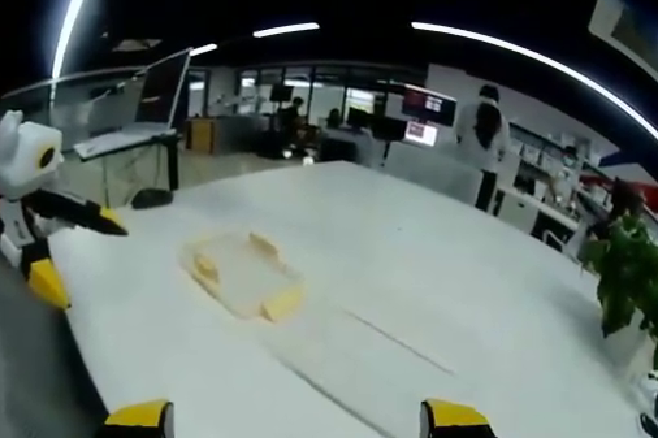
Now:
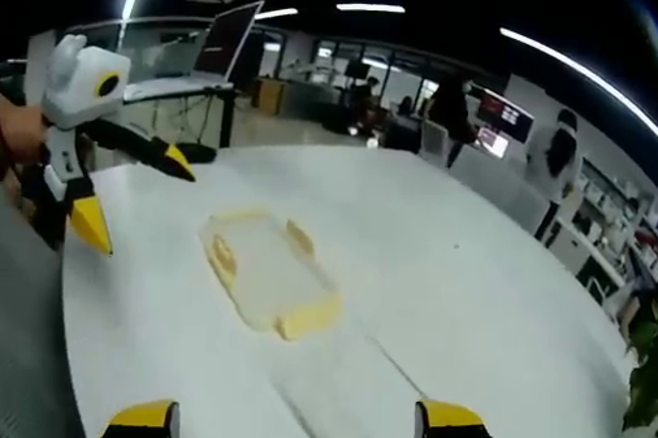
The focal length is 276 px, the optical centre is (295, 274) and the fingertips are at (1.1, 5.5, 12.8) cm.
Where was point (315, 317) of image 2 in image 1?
[291, 301]
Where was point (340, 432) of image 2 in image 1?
[340, 381]
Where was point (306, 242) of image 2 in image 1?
[269, 247]
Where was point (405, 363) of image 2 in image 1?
[380, 323]
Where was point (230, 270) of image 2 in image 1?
[213, 279]
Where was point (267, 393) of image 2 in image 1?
[267, 364]
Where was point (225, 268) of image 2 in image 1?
[208, 277]
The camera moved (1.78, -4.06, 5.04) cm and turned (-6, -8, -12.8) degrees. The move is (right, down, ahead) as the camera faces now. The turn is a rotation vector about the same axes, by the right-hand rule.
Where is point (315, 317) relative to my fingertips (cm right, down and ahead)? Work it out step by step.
Same point in image 1: (291, 301)
Lens distortion: small
Without the rotation = (291, 301) rotated by (6, 8, 12.8) degrees = (327, 275)
Disparity in y = 275 − 317 = -42 px
Pixels from centre = 275 − 274 = 1 px
Depth = (focal length × move down − pixels from centre × move ahead) ÷ disparity = (276 × (-4.06) − 1 × 5.04) ÷ (-42) = (-1120.56 − 5.04) ÷ (-42) = -1125.6 ÷ (-42) = 26.8 cm
Right of the camera = (x − centre x) × depth ÷ focal length = (315 − 295) × 26.8 ÷ 276 = 1.9 cm
Down from the camera = (y − centre y) × depth ÷ focal length = (317 − 274) × 26.8 ÷ 276 = 4.2 cm
Offset = (right, down, depth) − fingertips = (1.9, 4.2, 26.8) − (1.1, 5.5, 12.8) = (0.8, -1.3, 14.0) cm
Between the fingers? no
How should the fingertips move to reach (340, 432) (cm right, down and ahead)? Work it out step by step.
Same point in image 1: (340, 381)
Lens distortion: too large to triangulate
Depth by eye ≈ 18.8 cm
Right of the camera ≈ 3.5 cm
Down from the camera ≈ 12.3 cm
Offset = (right, down, depth) − fingertips = (3.5, 12.3, 18.8) − (1.1, 5.5, 12.8) = (2.4, 6.8, 6.0) cm
Between the fingers? no
